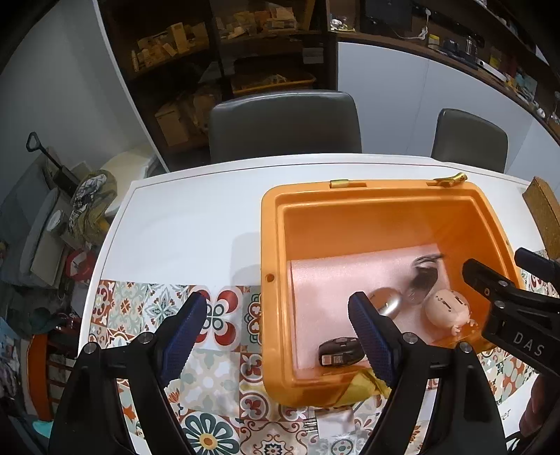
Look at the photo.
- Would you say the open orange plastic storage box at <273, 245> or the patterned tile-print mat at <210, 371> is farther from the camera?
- I'd go with the patterned tile-print mat.
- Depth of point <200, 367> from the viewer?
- Depth: 25.5 cm.
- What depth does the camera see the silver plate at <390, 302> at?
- Approximately 23.8 cm.
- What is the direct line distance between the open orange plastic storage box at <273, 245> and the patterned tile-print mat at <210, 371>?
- I'd say 21.5 cm.
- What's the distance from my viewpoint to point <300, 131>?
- About 48.0 cm from the camera.
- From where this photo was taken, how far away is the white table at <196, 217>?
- About 40.1 cm.
